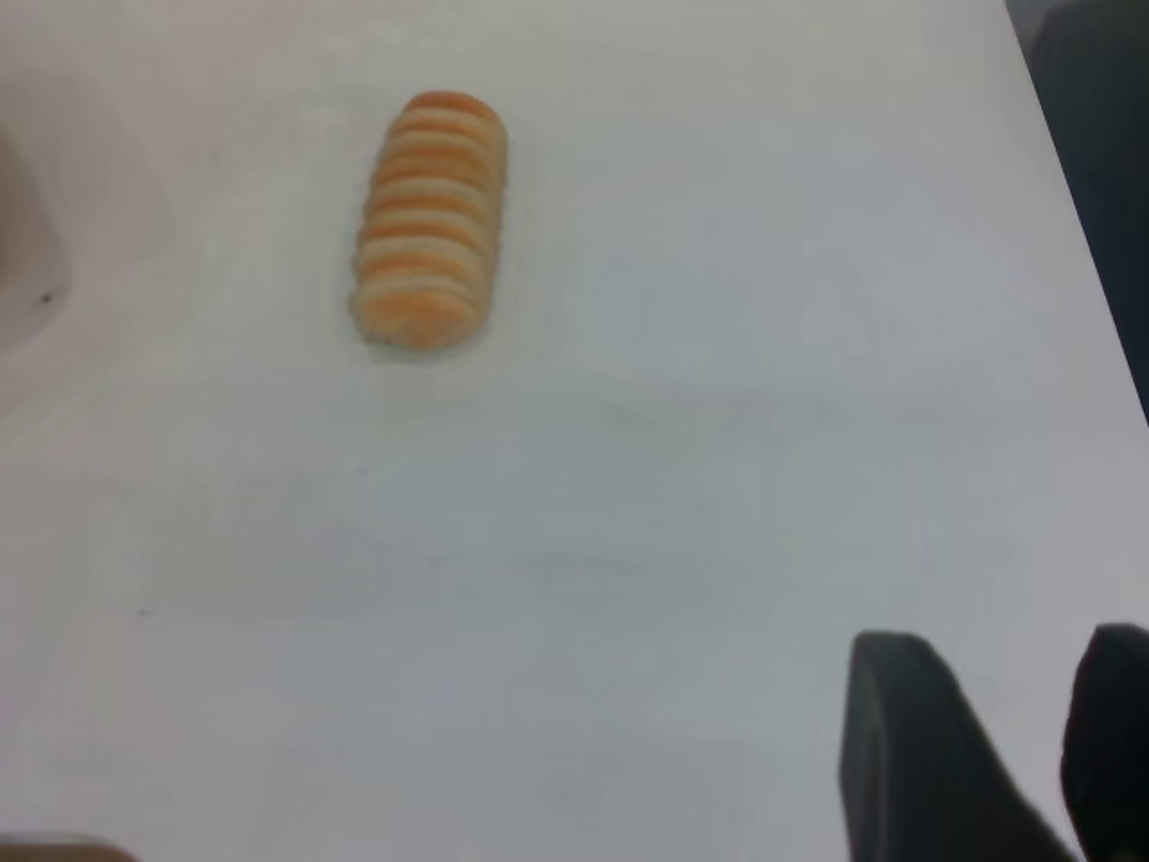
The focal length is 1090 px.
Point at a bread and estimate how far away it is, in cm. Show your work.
Location: (433, 214)
Opposite edges: (364, 211), (497, 230)
Span in pixels = sqrt((497 - 364)^2 + (230 - 211)^2) = 134 px
Actual span: about 6.3 cm
Depth = focal length * actual span / span in pixels = 1090 * 6.3 / 134 = 51.2 cm
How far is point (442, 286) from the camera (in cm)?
48.4
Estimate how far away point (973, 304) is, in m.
0.540
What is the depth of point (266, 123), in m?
0.584
